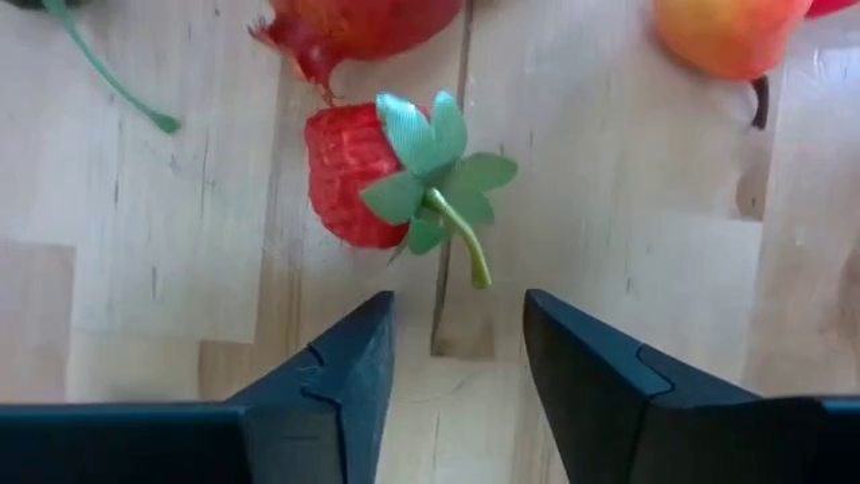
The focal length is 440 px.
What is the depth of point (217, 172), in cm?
10.5
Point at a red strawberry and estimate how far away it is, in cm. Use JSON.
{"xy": [354, 160], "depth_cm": 8.2}
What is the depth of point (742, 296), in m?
0.119
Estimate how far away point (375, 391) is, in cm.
8.4
